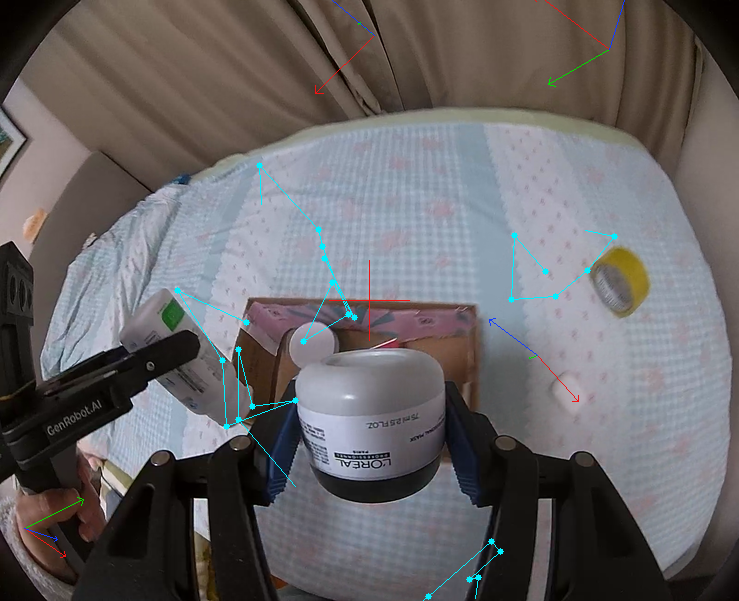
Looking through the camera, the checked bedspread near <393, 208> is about 48.9 cm away.
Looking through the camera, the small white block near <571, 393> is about 30.2 cm away.
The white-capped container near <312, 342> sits 38.0 cm from the camera.
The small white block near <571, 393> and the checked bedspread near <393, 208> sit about 42.0 cm from each other.
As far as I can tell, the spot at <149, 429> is 48.4 cm from the camera.
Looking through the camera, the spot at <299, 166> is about 61.7 cm away.
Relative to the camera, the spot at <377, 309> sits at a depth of 33.5 cm.
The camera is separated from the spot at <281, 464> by 7.6 cm.
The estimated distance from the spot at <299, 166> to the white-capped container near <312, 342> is 47.7 cm.
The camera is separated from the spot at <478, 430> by 8.1 cm.
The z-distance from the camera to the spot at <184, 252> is 65.2 cm.
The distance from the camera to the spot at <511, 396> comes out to 33.1 cm.
